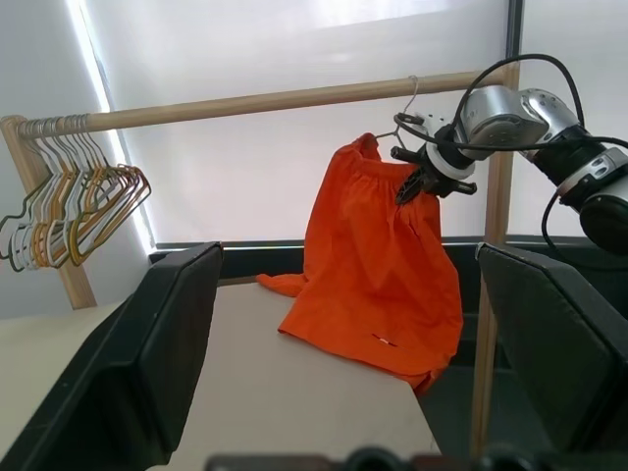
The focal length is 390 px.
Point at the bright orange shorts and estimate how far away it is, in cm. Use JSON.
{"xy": [376, 289], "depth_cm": 59.8}
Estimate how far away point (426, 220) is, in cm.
55.7
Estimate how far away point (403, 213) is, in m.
0.57
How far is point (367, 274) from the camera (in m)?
0.61
